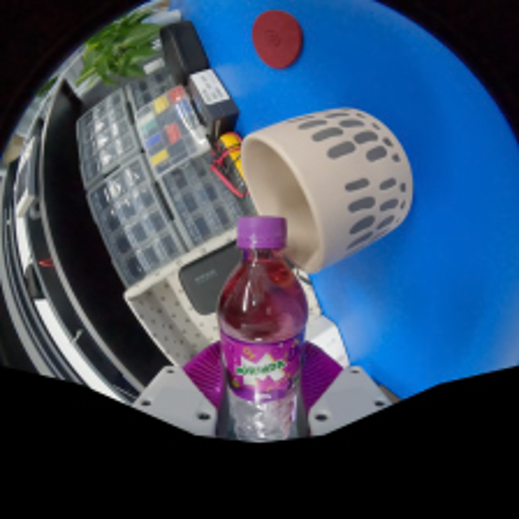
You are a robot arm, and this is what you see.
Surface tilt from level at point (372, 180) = 87 deg
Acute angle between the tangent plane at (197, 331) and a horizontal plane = 90 deg
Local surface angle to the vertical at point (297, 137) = 3 deg
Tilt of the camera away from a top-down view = 82 deg
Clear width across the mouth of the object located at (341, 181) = 9.0cm
